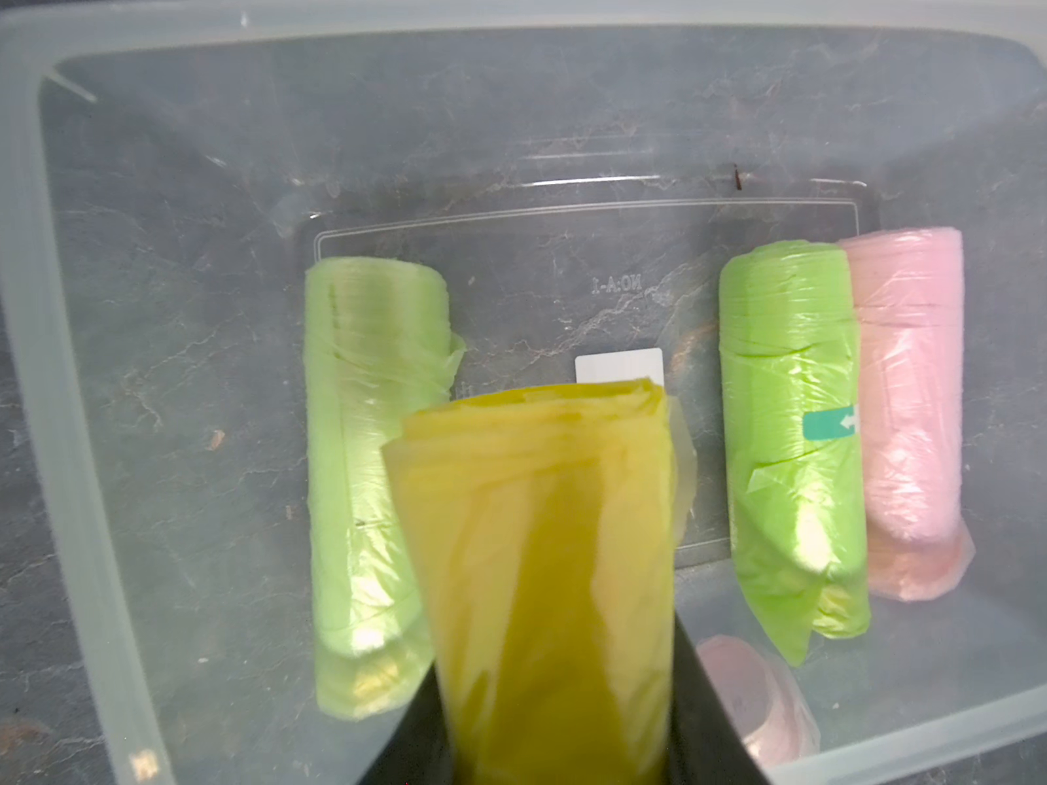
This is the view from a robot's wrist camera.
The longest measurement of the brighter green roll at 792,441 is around 15.4 cm.
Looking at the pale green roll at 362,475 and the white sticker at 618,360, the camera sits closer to the pale green roll.
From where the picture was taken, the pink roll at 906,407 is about 17.5 cm away.
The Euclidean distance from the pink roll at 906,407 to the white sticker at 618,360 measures 11.6 cm.
